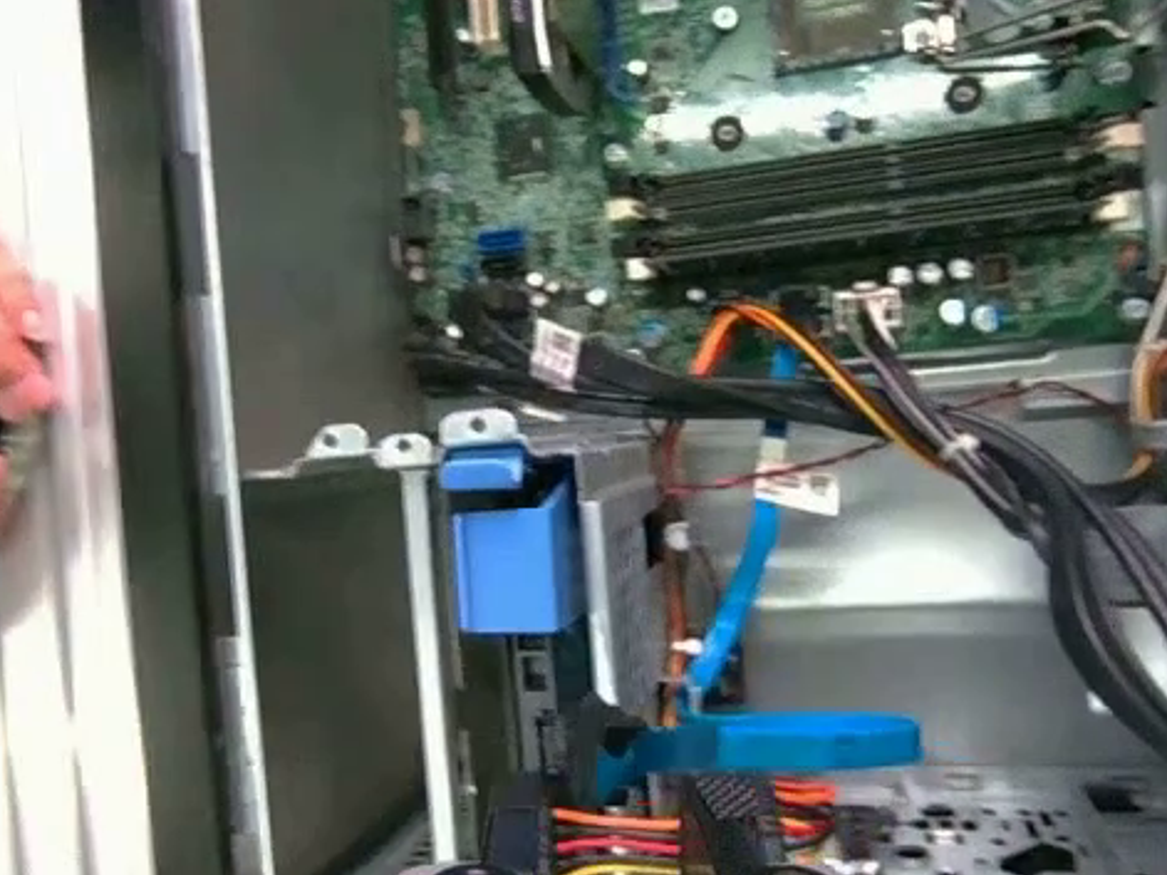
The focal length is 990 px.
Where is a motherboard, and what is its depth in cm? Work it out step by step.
Position in the image: (813, 75)
Edges: (400, 100), (1145, 100)
Size in pixels = 1145 - 400 = 745 px
Physical size ≈ 24.8 cm
Distance from the camera = focal length * physical size / size in pixels = 990 * 24.8 / 745 = 33.0 cm
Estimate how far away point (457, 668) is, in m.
0.222
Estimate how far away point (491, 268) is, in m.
0.352
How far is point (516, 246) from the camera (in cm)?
34.9
